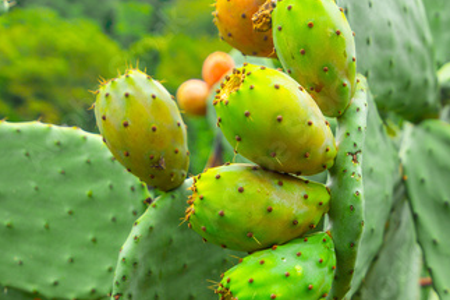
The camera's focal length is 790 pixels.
how long is the green prickly pear fruit @ column 254, row 207
1. 2 in
2. 4 in
3. 3 in
4. 1 in
-> 3. 3 in
Of the two, the flat cactus paddle @ column 166, row 295 and the cactus pad @ column 347, row 193, which is closest to the camera?
1. the flat cactus paddle
2. the cactus pad
-> 2. the cactus pad
Say the depth of the orange prickly pear fruit @ column 243, row 13.
1. 9 in
2. 20 in
-> 2. 20 in
To grasp the green prickly pear fruit @ column 254, row 207, what opening width is needed?
1. 3 in
2. 2 in
-> 2. 2 in
What's the straight distance from the cactus pad @ column 347, row 193 over to the green prickly pear fruit @ column 254, row 207?
1. 2 in
2. 1 in
-> 1. 2 in
